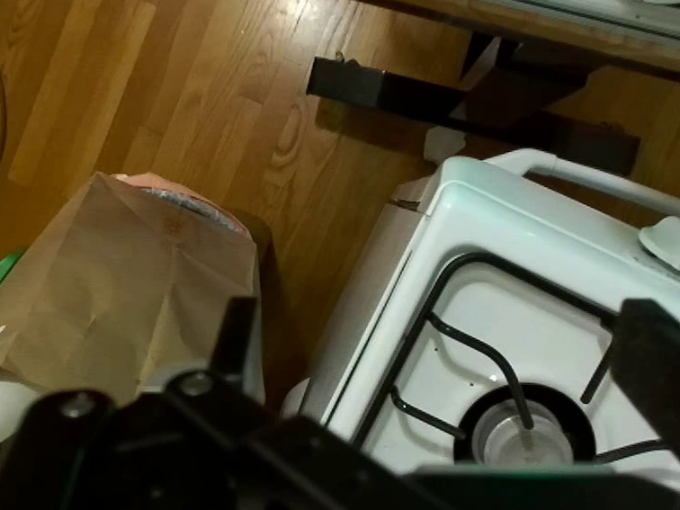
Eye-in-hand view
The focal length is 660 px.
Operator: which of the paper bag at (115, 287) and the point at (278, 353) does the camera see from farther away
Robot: the point at (278, 353)
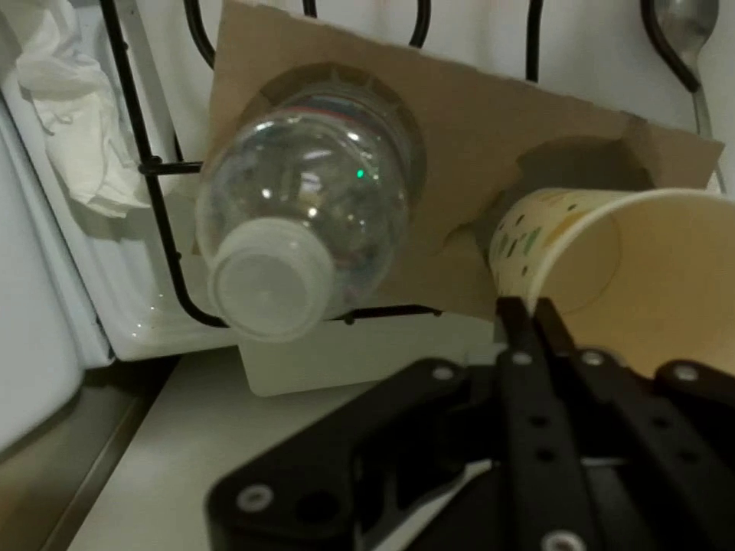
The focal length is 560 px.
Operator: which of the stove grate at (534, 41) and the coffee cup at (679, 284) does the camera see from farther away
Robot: the stove grate
